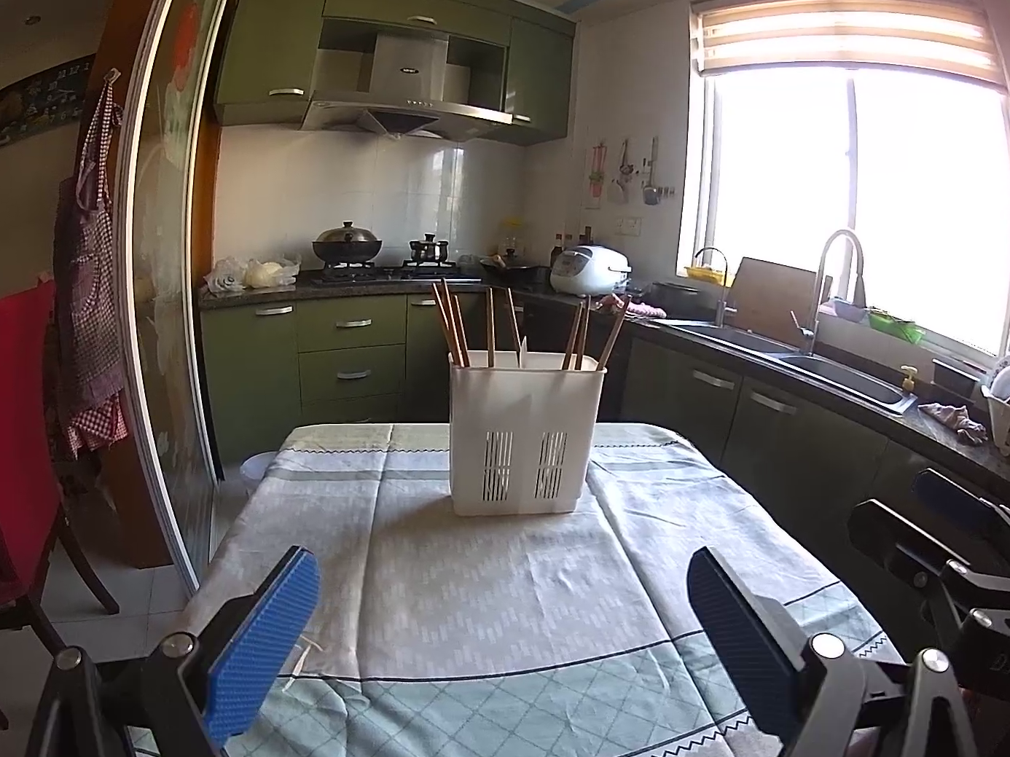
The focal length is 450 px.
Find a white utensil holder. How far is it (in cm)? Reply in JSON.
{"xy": [519, 425], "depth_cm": 41.5}
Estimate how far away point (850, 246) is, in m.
1.110
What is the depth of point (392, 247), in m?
2.173
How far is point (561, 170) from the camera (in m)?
2.128
